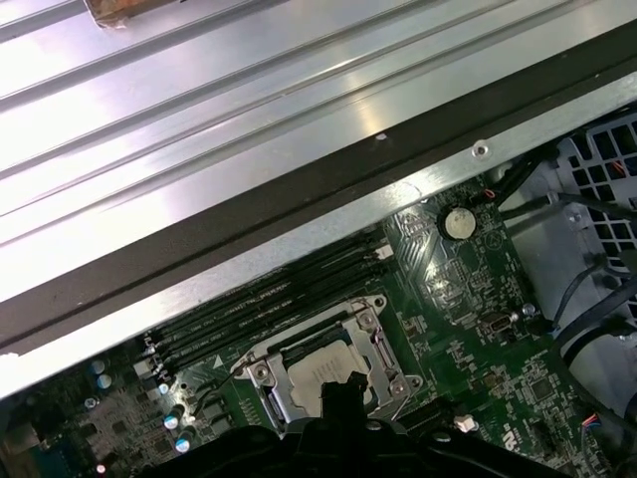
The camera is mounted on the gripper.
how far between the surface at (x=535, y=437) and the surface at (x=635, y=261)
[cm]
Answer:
12.8 centimeters
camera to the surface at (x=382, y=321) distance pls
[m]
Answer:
0.246 meters
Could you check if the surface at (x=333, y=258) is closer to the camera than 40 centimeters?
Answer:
yes
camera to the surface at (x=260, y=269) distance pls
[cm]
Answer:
8.8 centimeters
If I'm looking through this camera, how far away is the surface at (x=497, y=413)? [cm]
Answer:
25.4 centimeters
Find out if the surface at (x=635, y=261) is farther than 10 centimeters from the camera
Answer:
yes
